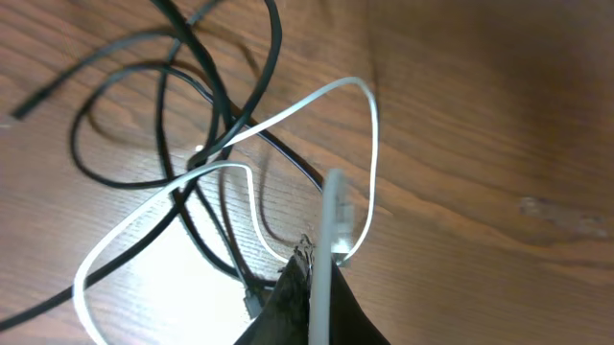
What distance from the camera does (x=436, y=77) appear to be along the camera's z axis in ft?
0.754

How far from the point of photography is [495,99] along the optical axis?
0.772 ft

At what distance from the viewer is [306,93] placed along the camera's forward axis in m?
0.228

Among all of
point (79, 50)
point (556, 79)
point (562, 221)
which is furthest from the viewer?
point (562, 221)

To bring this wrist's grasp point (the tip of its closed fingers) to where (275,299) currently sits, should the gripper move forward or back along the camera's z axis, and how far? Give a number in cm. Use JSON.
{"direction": "back", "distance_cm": 2.3}

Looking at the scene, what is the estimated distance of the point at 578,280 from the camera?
0.272m

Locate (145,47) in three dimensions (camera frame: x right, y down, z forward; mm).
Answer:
(-111, -86, 216)

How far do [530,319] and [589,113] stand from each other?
184 mm

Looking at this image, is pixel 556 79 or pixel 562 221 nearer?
pixel 556 79

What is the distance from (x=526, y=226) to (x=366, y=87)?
18.0cm

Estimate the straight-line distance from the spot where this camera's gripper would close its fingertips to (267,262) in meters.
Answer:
0.167

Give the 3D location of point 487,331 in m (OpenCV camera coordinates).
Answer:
(0.166, 0.145, 0.278)

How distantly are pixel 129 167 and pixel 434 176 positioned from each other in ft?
0.770

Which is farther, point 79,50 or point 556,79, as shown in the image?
point 556,79

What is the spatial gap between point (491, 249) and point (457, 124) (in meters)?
0.113

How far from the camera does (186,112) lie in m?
0.226

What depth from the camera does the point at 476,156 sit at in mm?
244

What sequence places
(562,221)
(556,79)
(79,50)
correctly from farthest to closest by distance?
(562,221) > (556,79) > (79,50)

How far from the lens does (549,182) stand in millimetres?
251

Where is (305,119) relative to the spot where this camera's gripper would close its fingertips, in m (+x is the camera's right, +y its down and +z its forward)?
(0.001, -0.073, 0.137)

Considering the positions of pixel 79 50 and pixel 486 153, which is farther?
pixel 486 153

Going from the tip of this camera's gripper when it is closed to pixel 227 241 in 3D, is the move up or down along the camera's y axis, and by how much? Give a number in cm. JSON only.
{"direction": "down", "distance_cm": 2.1}

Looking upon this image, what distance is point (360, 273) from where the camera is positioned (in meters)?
0.260

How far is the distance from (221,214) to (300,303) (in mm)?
185

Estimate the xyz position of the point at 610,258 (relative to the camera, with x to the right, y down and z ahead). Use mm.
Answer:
(266, 76, 268)

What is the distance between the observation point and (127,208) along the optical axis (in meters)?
0.239

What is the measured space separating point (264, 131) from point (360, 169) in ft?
0.258
